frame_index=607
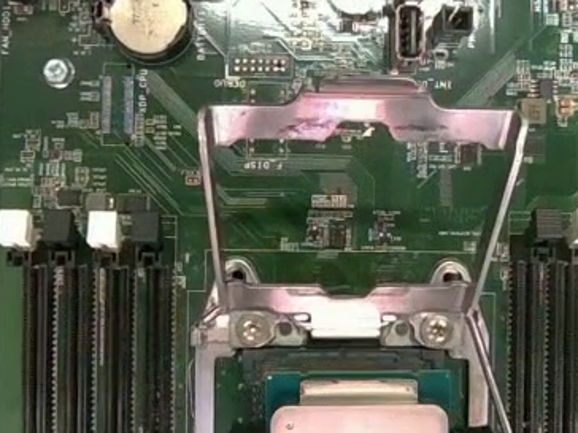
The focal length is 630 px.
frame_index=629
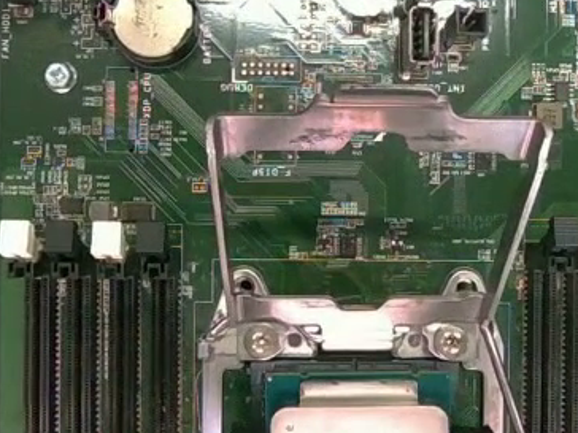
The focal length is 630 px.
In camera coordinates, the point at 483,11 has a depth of 15 centimeters.
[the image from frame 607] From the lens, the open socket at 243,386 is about 16 centimeters away.
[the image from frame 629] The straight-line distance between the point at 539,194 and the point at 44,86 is 13 centimeters.
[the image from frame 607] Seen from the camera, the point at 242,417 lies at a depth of 16 centimeters.
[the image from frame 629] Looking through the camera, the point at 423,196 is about 16 centimeters away.
